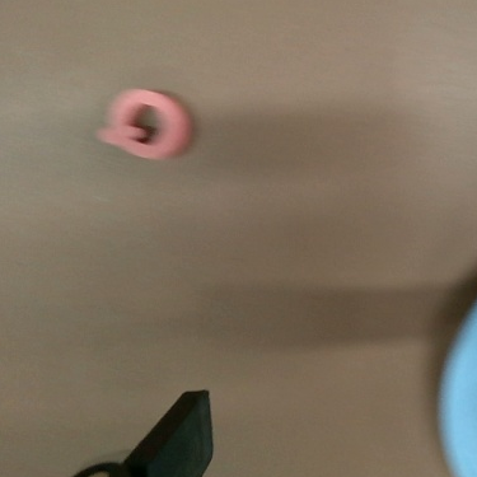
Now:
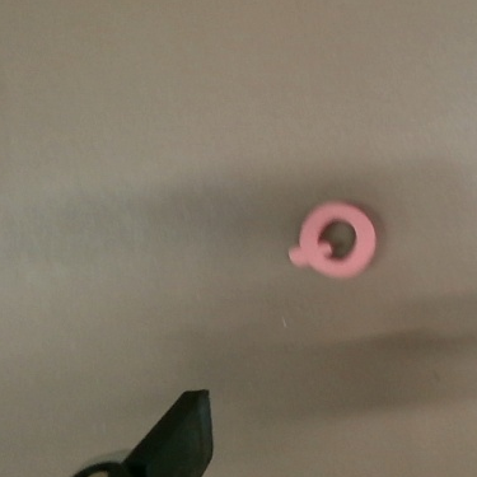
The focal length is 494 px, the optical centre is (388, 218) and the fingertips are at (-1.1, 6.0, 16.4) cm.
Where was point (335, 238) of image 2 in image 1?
[146, 123]
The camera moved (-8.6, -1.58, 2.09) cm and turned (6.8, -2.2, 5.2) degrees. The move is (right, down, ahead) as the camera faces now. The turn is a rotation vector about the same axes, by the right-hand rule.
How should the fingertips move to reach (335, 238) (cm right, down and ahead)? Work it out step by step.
Same point in image 1: (146, 123)
Lens distortion: small
Without the rotation = (146, 123) rotated by (-6.8, 2.2, -5.2) degrees = (167, 204)
Parallax in x = 167 - 335 = -168 px
Pixels from centre = 167 - 388 = -221 px
Depth = (focal length * move right - pixels from centre * move ahead) / parallax = (494 * (-8.6) - (-221) * 2.09) / (-168) = (-4248.4 - (-461.89)) / (-168) = -3786.51 / (-168) = 22.5 cm
Right of the camera = (x - centre x) * depth / focal length = (335 - 388) * 22.5 / 494 = -2.4 cm
Down from the camera = (y - centre y) * depth / focal length = (238 - 218) * 22.5 / 494 = 0.9 cm
Offset = (right, down, depth) - fingertips = (-2.4, 0.9, 22.5) - (-1.1, 6.0, 16.4) = (-1.3, -5.1, 6.1) cm
Between the fingers? no
